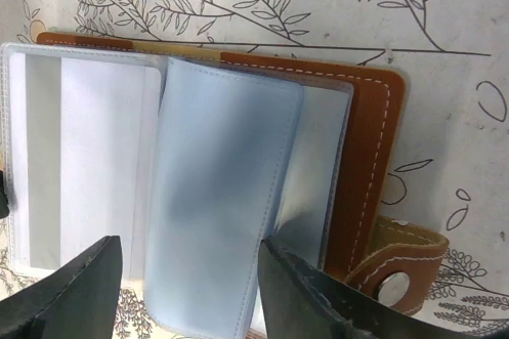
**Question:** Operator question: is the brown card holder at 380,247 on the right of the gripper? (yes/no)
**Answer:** yes

